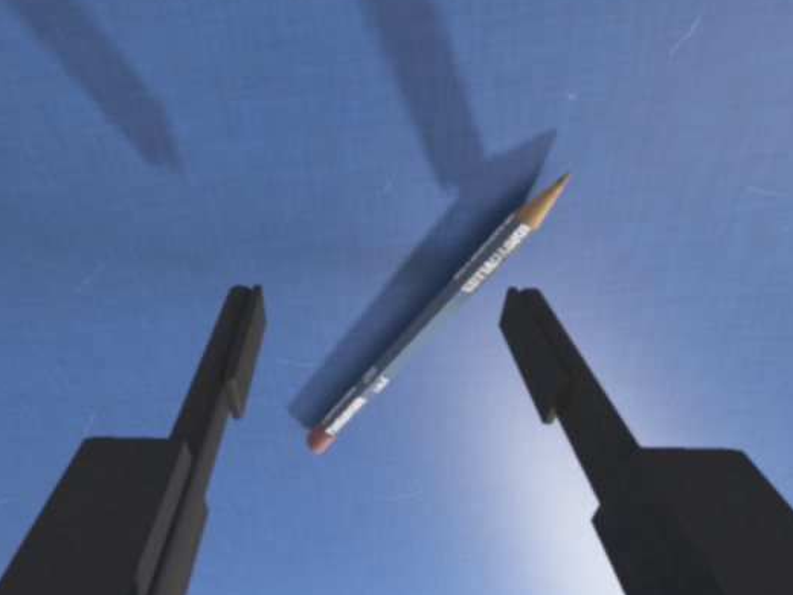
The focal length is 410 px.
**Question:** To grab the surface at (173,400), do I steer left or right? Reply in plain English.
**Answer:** Horizontally, the surface at (173,400) is offset from the gripper to the left.

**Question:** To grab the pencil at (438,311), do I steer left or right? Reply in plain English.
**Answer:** Horizontally, the pencil at (438,311) is offset from the gripper to the right.

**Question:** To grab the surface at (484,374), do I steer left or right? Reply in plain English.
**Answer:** Horizontally, the surface at (484,374) is offset from the gripper to the right.

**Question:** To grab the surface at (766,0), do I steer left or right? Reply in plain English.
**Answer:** Horizontally, the surface at (766,0) is offset from the gripper to the right.

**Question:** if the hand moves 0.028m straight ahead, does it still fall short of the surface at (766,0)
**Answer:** no

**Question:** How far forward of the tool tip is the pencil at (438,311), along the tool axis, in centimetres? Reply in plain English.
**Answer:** In the pointing direction, the distance still to close between the jaws and the pencil at (438,311) is 0.9cm.

